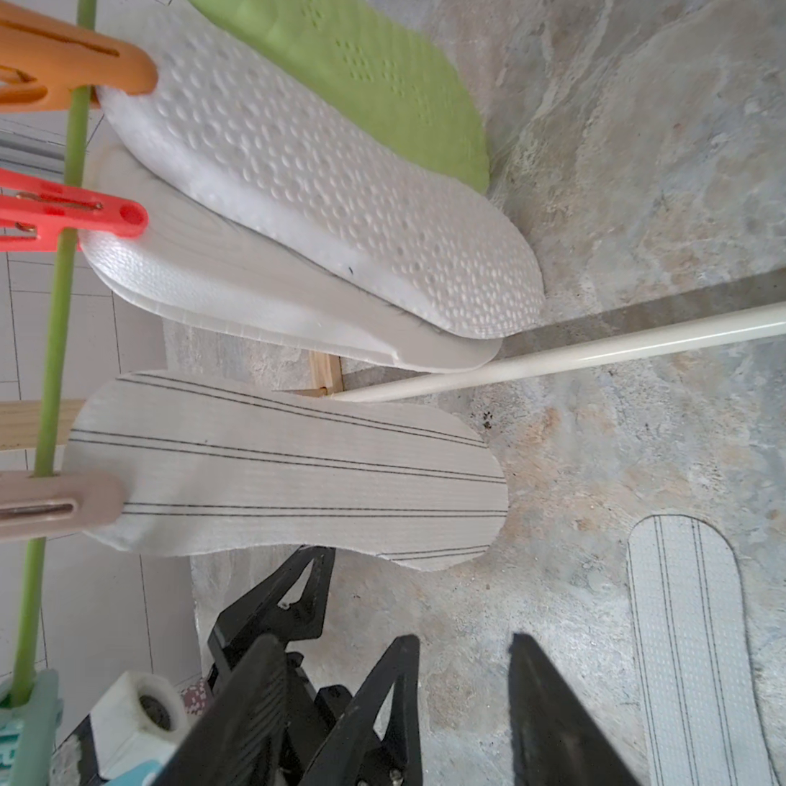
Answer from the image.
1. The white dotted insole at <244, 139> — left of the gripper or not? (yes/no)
yes
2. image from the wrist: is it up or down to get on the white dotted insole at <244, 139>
up
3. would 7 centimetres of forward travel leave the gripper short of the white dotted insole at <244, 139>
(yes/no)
yes
